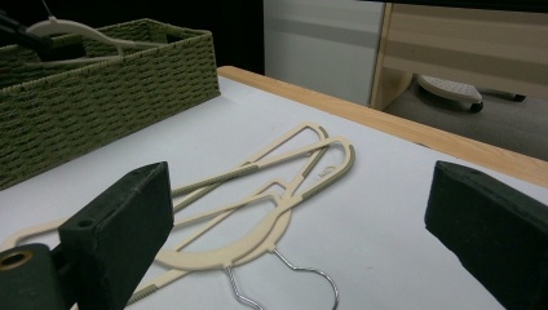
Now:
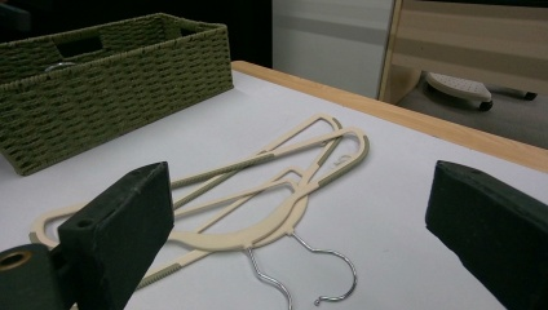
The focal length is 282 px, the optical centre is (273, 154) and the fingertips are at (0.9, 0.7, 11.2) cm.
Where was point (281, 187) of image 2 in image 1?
[263, 201]
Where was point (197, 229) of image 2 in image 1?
[175, 247]
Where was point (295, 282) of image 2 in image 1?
[275, 303]
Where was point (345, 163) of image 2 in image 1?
[330, 174]
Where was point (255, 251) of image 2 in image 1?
[235, 270]
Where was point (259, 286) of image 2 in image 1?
[237, 307]
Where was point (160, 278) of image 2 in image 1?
[135, 300]
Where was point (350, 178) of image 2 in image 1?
[335, 191]
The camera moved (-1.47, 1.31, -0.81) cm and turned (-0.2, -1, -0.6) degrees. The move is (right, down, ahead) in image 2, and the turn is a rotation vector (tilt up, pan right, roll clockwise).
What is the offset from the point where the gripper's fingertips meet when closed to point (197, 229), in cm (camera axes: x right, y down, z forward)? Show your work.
Same point in image 1: (175, 247)
Lens distortion: small
Corrected for the turn = (175, 247) rotated by (0.2, 1, 0.6) degrees = (180, 244)
Parallax in x = 180 - 197 = -17 px
Pixels from centre = 180 - 273 = -93 px
Depth = (focal length * move right - pixels from centre * move ahead) / parallax = (282 * (-1.47) - (-93) * (-0.81)) / (-17) = (-414.54 - 75.33) / (-17) = -489.87 / (-17) = 28.8 cm
Right of the camera = (x - centre x) * depth / focal length = (197 - 273) * 28.8 / 282 = -7.8 cm
Down from the camera = (y - centre y) * depth / focal length = (229 - 154) * 28.8 / 282 = 7.7 cm
From the fingertips = (right, down, depth) - fingertips = (-7.8, 7.7, 28.8) - (0.9, 0.7, 11.2) = (-8.7, 7.0, 17.6) cm
Between the fingers? no
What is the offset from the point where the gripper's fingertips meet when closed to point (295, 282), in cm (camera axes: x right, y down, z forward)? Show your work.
Same point in image 1: (275, 303)
Lens distortion: small
Corrected for the turn = (275, 303) rotated by (0.2, 1, 0.6) degrees = (278, 302)
Parallax in y = 302 - 282 = 20 px
Pixels from centre = 302 - 154 = 148 px
Depth = (focal length * move down - pixels from centre * move ahead) / parallax = (282 * 1.31 - 148 * (-0.81)) / 20 = (369.42 - (-119.88)) / 20 = 489.3 / 20 = 24.5 cm
Right of the camera = (x - centre x) * depth / focal length = (295 - 273) * 24.5 / 282 = 1.9 cm
Down from the camera = (y - centre y) * depth / focal length = (282 - 154) * 24.5 / 282 = 11.1 cm
From the fingertips = (right, down, depth) - fingertips = (1.9, 11.1, 24.5) - (0.9, 0.7, 11.2) = (1.0, 10.4, 13.3) cm
Between the fingers? no
